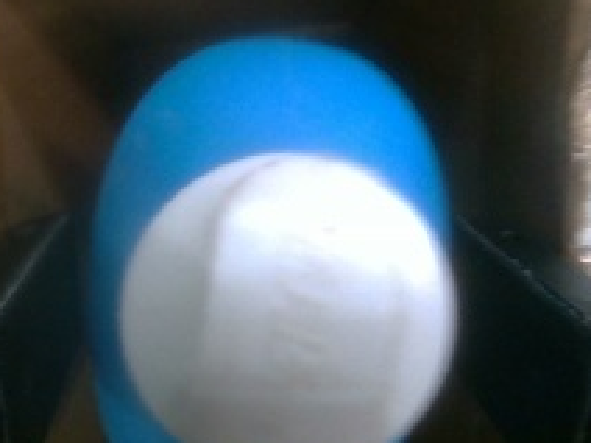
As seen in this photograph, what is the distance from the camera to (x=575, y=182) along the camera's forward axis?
94mm

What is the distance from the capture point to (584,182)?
0.308 feet

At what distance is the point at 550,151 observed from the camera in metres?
0.10

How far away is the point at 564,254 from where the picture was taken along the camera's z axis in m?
0.08

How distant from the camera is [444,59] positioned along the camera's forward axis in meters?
0.14

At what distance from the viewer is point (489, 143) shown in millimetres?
106

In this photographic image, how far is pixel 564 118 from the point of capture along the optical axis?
0.308 ft

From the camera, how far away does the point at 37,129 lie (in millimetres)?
125
